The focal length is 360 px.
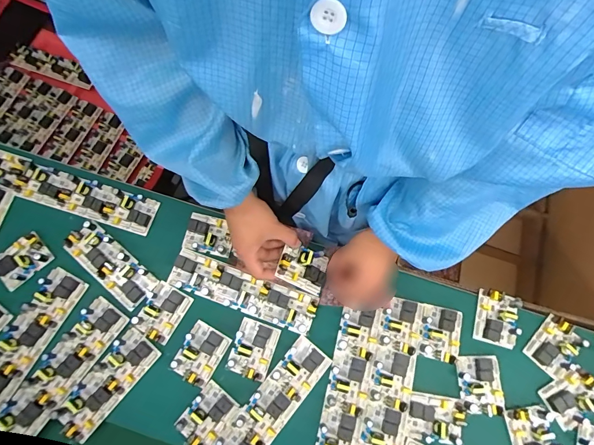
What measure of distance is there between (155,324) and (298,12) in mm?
497

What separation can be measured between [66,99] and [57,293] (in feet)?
2.198

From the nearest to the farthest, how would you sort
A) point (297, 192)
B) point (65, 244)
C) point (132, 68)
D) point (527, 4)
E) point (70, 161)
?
point (527, 4) → point (132, 68) → point (297, 192) → point (65, 244) → point (70, 161)

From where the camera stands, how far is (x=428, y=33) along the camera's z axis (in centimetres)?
23.6

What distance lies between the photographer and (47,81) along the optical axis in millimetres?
1026

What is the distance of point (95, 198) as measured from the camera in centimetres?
61.8

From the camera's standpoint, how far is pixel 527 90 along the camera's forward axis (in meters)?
0.234

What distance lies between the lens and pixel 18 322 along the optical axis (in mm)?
568

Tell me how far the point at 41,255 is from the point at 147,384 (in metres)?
0.274

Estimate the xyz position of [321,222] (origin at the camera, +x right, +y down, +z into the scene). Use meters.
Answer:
(0.036, 0.001, 0.537)

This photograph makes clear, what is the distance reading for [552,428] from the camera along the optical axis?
550mm

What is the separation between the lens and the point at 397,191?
47.9 centimetres

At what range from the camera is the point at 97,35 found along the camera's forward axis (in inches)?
13.42

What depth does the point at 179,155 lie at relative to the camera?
447mm

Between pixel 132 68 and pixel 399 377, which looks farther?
pixel 399 377

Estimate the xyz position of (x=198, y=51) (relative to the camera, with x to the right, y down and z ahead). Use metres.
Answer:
(-0.077, -0.132, 0.281)

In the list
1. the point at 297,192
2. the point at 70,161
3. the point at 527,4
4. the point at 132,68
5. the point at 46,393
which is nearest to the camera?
the point at 527,4

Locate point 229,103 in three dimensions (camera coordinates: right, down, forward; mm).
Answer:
(-59, -105, 319)

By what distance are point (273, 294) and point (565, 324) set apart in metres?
0.464

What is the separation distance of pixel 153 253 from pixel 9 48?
3.255 ft

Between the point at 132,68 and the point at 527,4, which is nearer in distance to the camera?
the point at 527,4

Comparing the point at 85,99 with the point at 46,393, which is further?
the point at 85,99

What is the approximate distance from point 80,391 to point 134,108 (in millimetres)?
429
